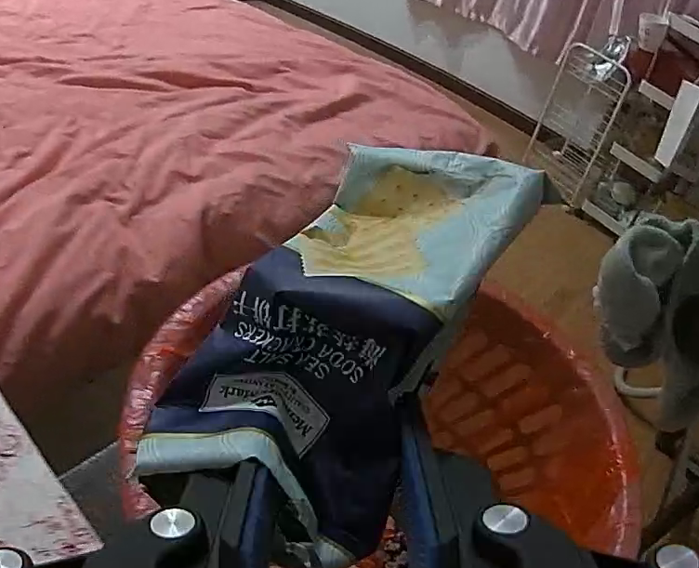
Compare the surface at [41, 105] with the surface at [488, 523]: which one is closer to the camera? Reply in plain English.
The surface at [488, 523] is in front.
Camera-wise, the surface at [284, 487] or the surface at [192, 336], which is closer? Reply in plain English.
Closer: the surface at [284, 487]
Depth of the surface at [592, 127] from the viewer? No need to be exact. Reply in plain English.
The camera is 2066 millimeters from the surface at [592, 127].
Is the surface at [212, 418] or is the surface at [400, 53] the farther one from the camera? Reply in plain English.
Farther: the surface at [400, 53]
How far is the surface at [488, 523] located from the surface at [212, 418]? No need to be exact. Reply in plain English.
Somewhere around 58 millimeters.
